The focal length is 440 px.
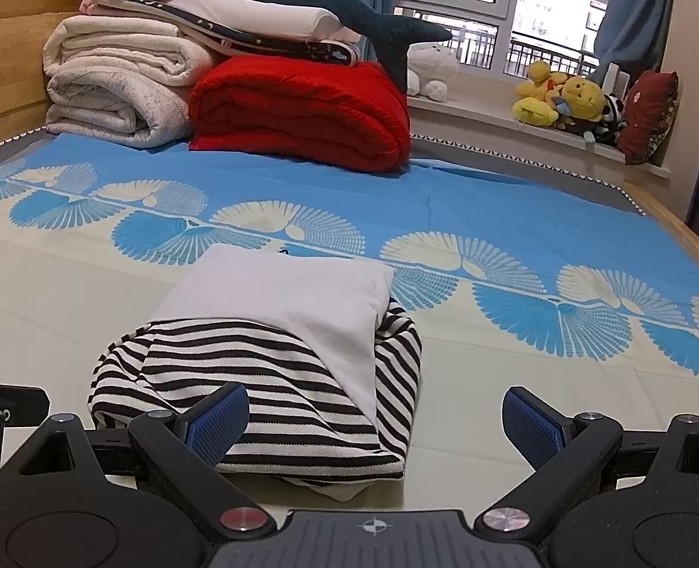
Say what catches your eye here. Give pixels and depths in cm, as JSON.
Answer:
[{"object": "plush shark", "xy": [314, 0], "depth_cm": 105.5}]

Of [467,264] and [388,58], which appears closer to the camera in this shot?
[467,264]

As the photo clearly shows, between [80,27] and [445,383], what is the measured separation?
139.4 cm

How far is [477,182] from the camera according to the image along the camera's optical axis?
115.6 centimetres

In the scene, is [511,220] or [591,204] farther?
[591,204]

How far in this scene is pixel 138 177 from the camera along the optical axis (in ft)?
3.042

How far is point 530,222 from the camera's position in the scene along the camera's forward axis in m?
0.978

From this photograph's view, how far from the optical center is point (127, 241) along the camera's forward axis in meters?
0.685

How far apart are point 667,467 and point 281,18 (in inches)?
47.76

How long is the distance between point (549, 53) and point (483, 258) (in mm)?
1797

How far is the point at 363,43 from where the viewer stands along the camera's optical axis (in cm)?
114.1

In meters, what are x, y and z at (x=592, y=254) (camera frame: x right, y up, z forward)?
(0.537, 0.066, 0.878)

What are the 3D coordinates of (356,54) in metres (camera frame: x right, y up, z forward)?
(0.010, 0.622, 1.088)

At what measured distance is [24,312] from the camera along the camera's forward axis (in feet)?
1.637

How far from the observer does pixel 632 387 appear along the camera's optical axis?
521mm

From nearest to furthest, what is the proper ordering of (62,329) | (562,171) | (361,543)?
(361,543) → (62,329) → (562,171)

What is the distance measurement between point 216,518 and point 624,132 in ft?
5.798

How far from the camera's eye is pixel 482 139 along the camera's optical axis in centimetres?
144.9
